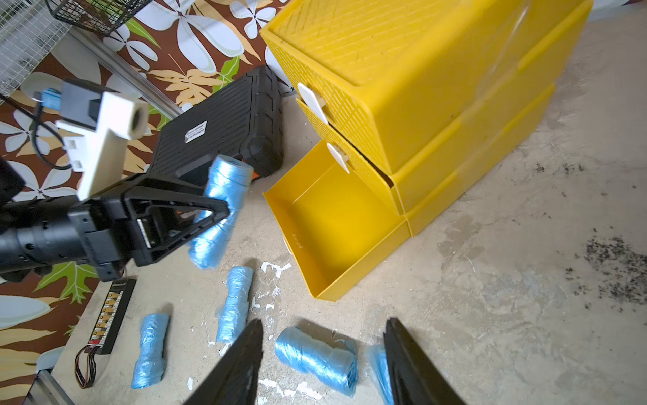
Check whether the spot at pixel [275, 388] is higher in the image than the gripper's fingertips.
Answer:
no
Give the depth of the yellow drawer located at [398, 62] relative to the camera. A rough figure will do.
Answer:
approximately 128 millimeters
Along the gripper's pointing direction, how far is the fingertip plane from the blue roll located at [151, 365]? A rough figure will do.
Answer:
approximately 160 millimeters
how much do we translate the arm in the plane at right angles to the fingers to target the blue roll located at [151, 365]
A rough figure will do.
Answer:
285 millimeters to the left / 307 millimeters down
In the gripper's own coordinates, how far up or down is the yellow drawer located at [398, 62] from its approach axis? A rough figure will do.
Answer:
96 millimeters up
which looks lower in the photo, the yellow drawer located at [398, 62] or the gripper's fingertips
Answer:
the gripper's fingertips
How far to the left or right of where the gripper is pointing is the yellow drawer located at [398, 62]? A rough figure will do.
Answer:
42 millimeters to the right
